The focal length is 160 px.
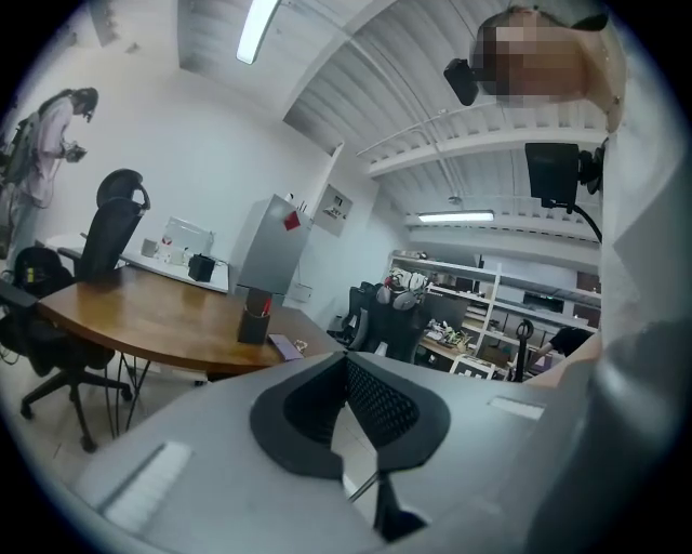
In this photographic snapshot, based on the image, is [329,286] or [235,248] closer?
[235,248]

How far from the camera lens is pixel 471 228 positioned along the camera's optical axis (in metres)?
2.87

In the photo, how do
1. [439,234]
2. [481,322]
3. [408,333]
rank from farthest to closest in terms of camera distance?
[439,234]
[481,322]
[408,333]

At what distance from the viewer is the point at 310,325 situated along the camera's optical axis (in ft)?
2.74

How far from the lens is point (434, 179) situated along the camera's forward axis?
7.194 feet

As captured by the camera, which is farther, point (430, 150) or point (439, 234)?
point (439, 234)

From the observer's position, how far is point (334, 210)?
2.17 meters

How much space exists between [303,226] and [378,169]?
1.60 meters

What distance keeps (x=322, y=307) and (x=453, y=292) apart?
6.723 feet

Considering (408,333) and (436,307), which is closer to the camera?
(408,333)

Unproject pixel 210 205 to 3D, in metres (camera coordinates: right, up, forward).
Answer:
(-1.425, 0.733, 1.342)

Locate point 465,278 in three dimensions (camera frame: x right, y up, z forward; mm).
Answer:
(2336, -73, 2798)

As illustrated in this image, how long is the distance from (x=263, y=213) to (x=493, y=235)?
3843 millimetres

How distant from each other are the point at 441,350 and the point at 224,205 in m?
2.67

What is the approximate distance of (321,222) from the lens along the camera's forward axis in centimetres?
208.1

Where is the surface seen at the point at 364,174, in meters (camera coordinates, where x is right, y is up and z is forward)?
(0.298, 1.622, 2.393)

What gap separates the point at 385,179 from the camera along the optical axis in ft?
8.69

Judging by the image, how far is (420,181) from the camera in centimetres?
237.3

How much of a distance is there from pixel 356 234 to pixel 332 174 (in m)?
0.94

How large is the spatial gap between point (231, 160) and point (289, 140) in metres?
0.80

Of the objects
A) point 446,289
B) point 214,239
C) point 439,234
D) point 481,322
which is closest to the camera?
point 214,239

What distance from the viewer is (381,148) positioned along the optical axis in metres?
2.01

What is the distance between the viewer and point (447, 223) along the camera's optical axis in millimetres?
3187
